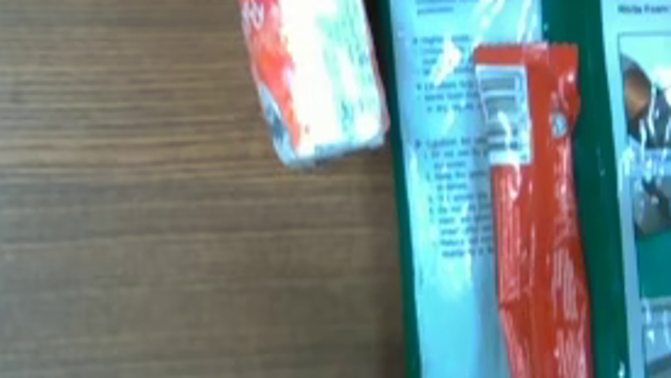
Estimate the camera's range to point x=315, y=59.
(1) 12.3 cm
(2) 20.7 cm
2
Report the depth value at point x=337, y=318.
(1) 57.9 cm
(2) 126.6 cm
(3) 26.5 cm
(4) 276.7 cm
3
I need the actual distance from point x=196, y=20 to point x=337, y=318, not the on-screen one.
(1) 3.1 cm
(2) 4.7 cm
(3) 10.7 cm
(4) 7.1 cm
3
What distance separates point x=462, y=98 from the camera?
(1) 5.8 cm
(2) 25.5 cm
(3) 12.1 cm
2
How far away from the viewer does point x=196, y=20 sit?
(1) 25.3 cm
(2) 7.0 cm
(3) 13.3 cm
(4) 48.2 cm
1
